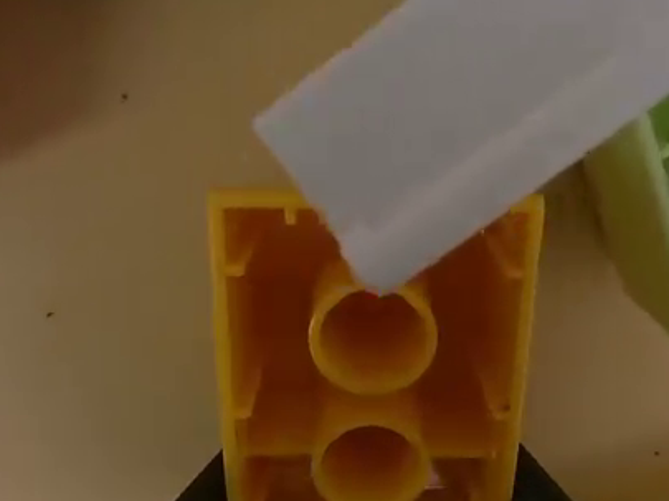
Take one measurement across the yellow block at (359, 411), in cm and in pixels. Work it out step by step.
Actual size: about 3.2 cm
Opposite edges: (222, 408), (521, 415)
Size in the image = sqrt((521 - 222)^2 + (415 - 408)^2) = 299 px
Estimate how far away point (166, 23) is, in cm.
8.0
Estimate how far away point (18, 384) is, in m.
0.093
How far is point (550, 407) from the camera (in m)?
0.098
